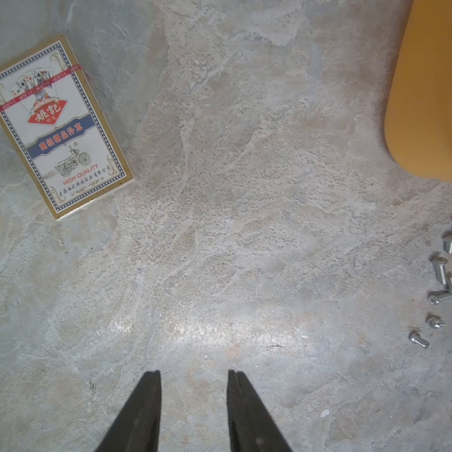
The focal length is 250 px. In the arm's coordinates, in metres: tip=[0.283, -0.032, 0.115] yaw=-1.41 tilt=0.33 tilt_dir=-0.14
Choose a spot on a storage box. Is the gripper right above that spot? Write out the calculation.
Storage box: at (424, 97)
Spot straight below the gripper: (185, 282)
Offset right in the image ≈ 0.140 m
Offset up in the image ≈ 0.115 m
Image right, in the arm's axes = (cos(yaw), sin(yaw)) = (cos(-1.41), sin(-1.41)) = (0.160, -0.987)
Image up, in the arm's axes = (-sin(yaw), cos(yaw)) = (0.987, 0.160)
Move = offset right * image right + offset up * image up = 0.140 * (0.160, -0.987) + 0.115 * (0.987, 0.160) = (0.136, -0.120) m
New position = tip + move = (0.283, -0.032) + (0.136, -0.120) = (0.419, -0.152) m
Distance to move = sqrt(0.136^2 + (-0.120)^2) = 0.181 m
Lined up (within 0.02 m)? 0.181 >= 0.02, so no
